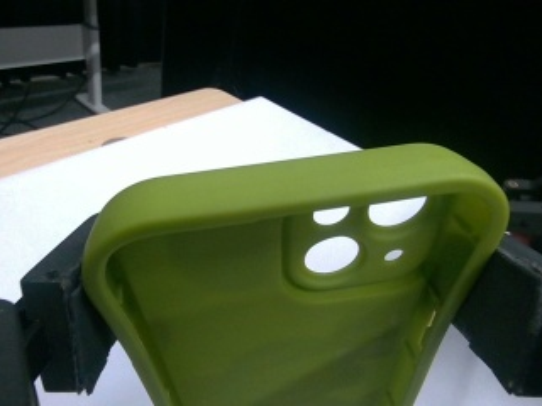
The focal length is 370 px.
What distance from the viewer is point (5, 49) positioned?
135.1 cm

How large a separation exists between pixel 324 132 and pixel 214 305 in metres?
0.47

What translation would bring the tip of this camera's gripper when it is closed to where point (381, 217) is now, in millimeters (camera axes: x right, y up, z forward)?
(115, -8, 287)

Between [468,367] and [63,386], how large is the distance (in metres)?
0.30

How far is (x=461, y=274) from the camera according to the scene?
3.20 inches

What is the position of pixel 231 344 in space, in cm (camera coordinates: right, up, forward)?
(-1.0, -3.5, 9.1)

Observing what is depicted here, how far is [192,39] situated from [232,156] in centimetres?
124.5

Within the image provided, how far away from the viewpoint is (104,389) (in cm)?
20.5

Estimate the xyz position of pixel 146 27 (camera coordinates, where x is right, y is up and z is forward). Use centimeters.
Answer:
(-75.2, 105.8, 216.6)

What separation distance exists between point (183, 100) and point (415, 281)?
0.53 metres

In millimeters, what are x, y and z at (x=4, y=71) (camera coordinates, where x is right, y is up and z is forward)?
(-1293, 637, 1693)

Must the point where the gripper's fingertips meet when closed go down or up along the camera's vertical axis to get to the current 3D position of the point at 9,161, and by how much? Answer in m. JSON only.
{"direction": "up", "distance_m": 0.051}

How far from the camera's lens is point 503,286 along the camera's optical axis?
76 millimetres

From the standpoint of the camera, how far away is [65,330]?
6.5cm

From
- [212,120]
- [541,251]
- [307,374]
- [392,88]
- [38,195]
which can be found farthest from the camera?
[392,88]

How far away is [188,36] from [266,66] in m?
0.41

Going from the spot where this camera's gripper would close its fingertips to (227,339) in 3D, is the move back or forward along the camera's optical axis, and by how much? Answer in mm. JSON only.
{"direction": "back", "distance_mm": 24}

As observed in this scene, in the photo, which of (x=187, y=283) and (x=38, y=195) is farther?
(x=38, y=195)

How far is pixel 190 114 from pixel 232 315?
1.575 ft

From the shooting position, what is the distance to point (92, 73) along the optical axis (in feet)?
5.36

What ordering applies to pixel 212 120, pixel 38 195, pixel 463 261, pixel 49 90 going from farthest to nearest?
pixel 49 90 → pixel 212 120 → pixel 38 195 → pixel 463 261

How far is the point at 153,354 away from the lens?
0.08 metres

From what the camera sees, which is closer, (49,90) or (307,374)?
(307,374)

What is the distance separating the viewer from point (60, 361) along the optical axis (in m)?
0.07

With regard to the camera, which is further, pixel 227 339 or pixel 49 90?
pixel 49 90

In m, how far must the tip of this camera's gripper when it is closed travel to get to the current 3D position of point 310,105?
1.07

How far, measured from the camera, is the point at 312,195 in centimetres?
6.3
